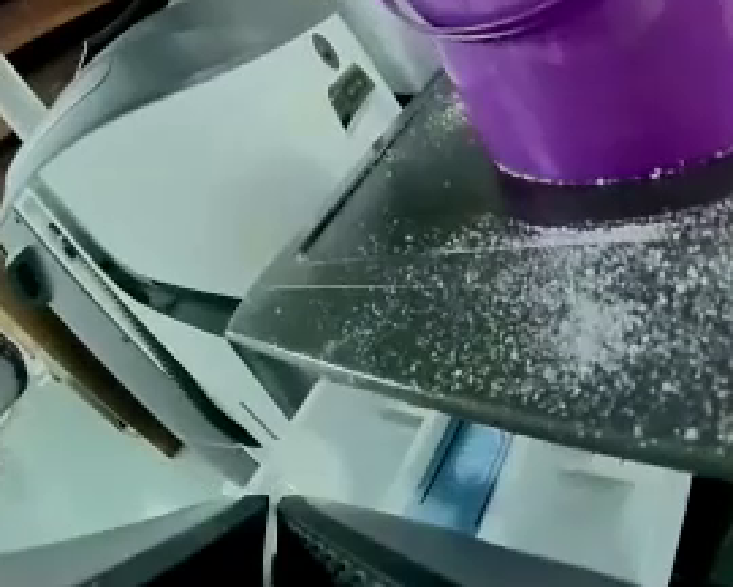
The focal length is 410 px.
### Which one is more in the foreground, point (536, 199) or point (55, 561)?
Point (55, 561) is closer to the camera.

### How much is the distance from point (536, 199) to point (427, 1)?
Estimated: 8.5 centimeters.

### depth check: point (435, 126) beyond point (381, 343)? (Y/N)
Y

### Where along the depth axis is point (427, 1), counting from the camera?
Depth: 13.5 centimeters.

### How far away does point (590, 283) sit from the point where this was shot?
I'd say 11.6 centimeters.

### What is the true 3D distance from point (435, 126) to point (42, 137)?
About 45.0 centimeters, straight-line.

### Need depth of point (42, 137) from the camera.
Point (42, 137) sits about 37.7 centimeters away.

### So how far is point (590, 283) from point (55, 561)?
Around 14.3 centimeters, point to point.

